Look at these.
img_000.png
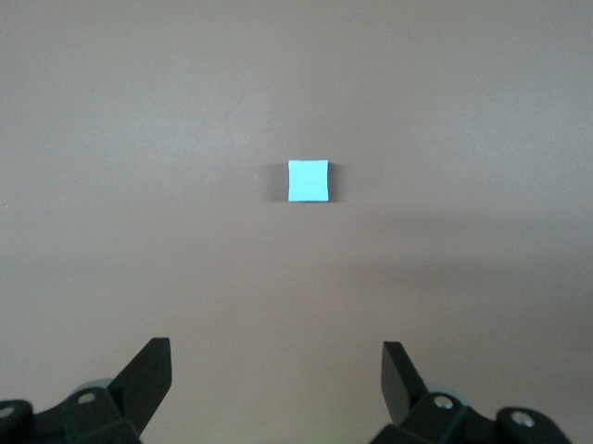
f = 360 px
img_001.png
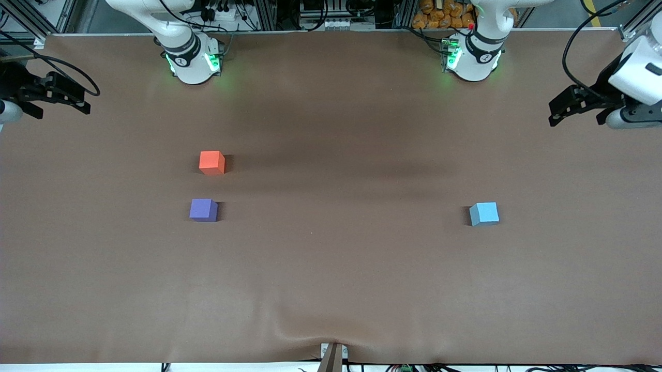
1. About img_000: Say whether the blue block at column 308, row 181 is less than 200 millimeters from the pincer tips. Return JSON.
{"answer": false}
